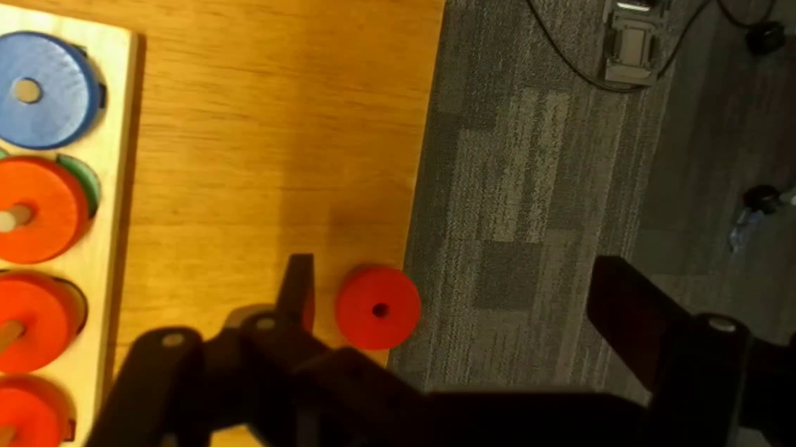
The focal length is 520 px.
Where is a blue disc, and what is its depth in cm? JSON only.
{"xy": [63, 99], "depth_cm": 16.8}
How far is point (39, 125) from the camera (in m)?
0.168
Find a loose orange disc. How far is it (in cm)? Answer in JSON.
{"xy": [377, 308], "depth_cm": 21.9}
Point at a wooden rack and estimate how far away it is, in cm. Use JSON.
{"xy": [125, 89], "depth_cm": 18.0}
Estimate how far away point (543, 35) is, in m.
1.122
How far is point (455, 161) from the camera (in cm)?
114.4
